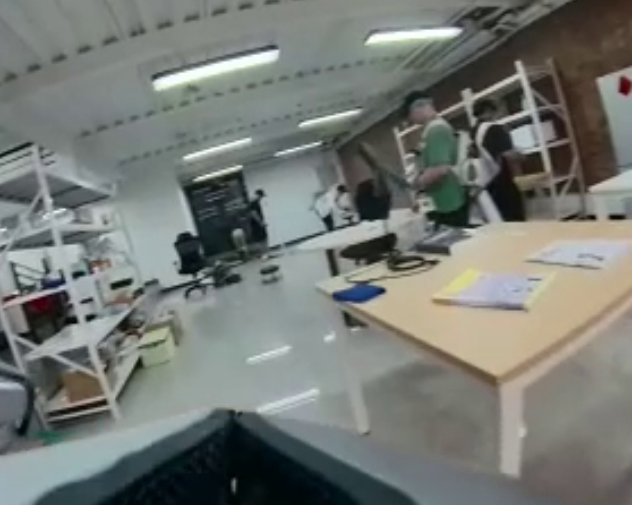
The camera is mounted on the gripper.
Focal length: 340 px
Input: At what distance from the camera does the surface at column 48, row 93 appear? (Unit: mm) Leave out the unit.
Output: 2414
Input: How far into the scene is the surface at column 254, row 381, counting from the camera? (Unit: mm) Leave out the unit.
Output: 2234
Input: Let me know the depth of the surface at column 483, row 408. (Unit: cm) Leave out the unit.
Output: 146.8
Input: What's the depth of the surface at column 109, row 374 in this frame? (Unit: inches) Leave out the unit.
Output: 87.7
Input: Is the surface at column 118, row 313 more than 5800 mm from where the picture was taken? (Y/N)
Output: N
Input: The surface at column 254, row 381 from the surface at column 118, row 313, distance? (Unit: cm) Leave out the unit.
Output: 143.3
